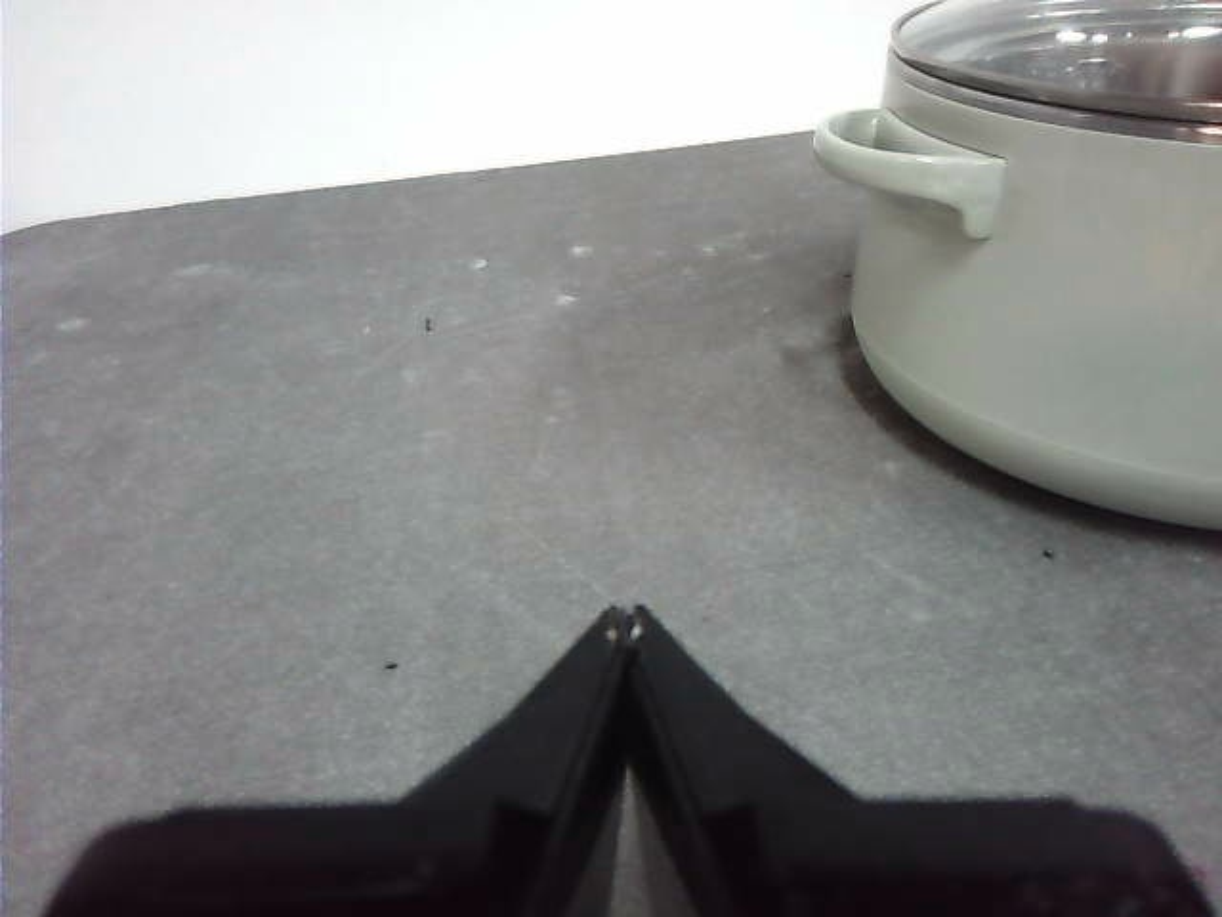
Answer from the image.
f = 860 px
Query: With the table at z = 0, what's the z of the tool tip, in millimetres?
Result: 105 mm
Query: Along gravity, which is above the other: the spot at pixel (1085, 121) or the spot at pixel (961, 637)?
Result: the spot at pixel (1085, 121)
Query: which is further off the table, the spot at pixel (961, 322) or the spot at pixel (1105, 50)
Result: the spot at pixel (1105, 50)
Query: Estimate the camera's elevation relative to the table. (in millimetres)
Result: 203 mm
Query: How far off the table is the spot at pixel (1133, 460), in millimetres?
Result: 39 mm
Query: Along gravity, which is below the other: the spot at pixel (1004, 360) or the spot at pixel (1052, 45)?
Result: the spot at pixel (1004, 360)
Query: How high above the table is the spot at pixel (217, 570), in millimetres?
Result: 0 mm
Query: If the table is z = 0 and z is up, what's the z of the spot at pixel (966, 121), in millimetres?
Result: 128 mm
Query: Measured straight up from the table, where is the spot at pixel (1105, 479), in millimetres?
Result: 29 mm
